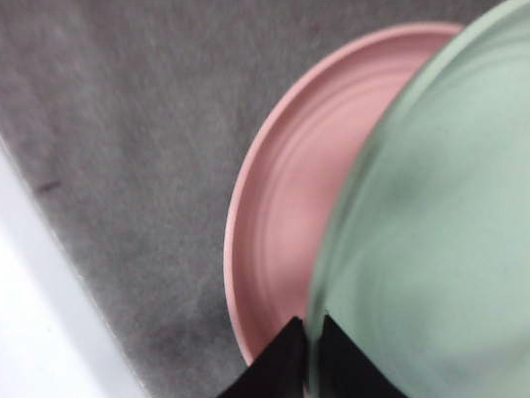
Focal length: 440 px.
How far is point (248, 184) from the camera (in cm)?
20.4
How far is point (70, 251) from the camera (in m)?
0.19
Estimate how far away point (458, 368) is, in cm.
16.4
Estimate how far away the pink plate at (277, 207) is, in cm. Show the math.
True size ≈ 15.5 cm
Edges: (230, 316), (387, 28)
Size in the image = sqrt((387 - 230)^2 + (316 - 28)^2) = 328 px
Depth = focal length * true size / size in the image = 440 * 15.5 / 328 = 20.8 cm
